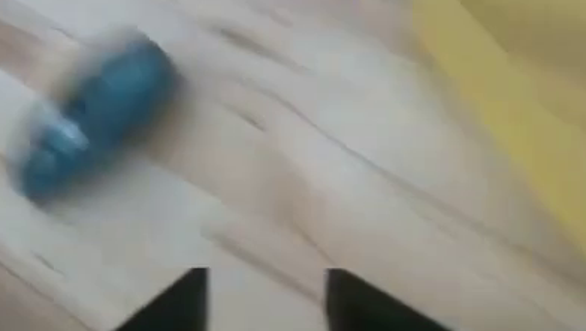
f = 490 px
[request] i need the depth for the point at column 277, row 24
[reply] 27.1 centimeters
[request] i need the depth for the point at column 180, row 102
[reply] 26.9 centimeters
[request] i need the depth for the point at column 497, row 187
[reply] 24.3 centimeters
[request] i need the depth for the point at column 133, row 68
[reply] 23.2 centimeters
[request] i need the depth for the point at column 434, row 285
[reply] 23.8 centimeters
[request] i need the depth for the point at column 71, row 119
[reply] 23.6 centimeters
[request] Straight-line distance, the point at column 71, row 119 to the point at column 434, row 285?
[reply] 19.5 centimeters
